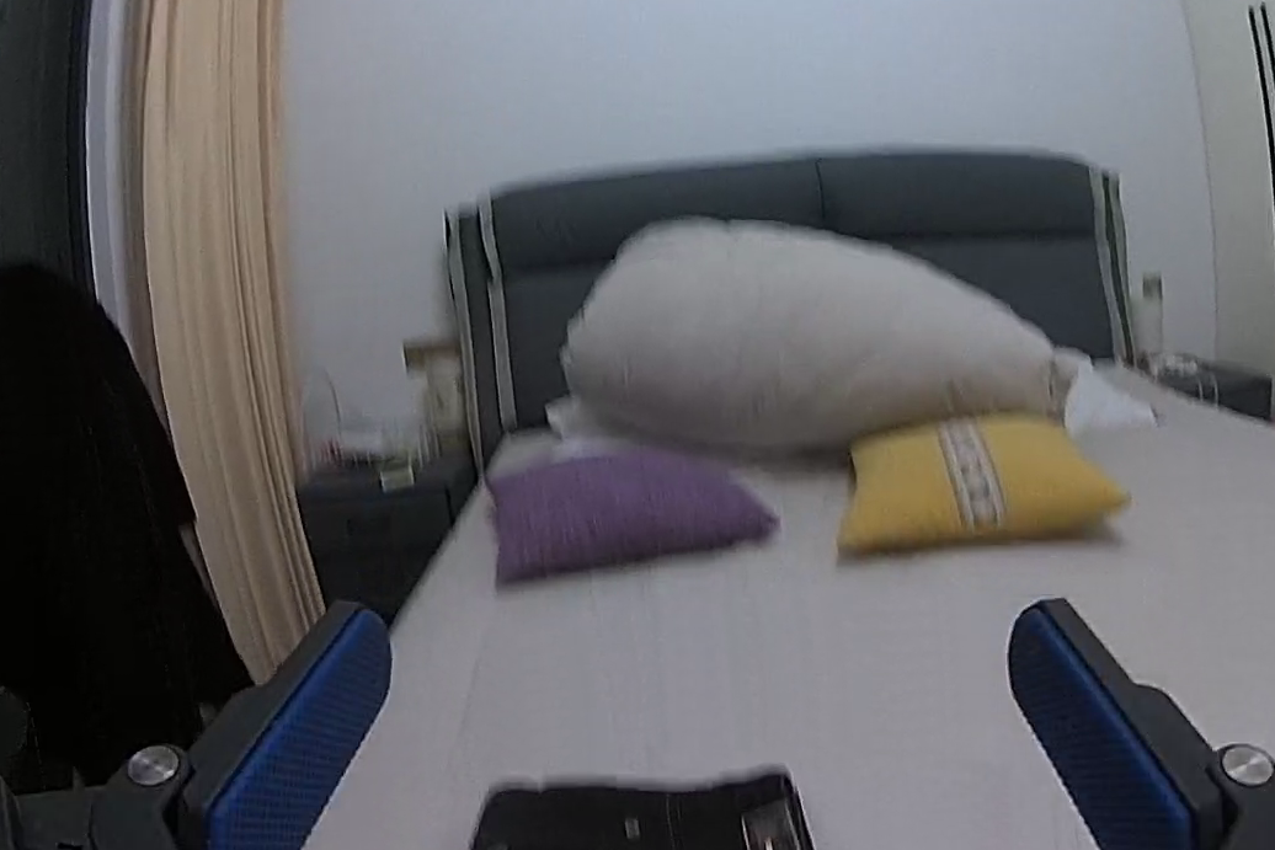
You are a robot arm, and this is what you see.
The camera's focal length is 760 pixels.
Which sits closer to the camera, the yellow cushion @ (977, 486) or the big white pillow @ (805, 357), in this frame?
the yellow cushion
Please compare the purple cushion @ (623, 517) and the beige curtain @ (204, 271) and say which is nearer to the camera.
the purple cushion
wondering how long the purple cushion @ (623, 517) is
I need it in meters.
0.4 metres
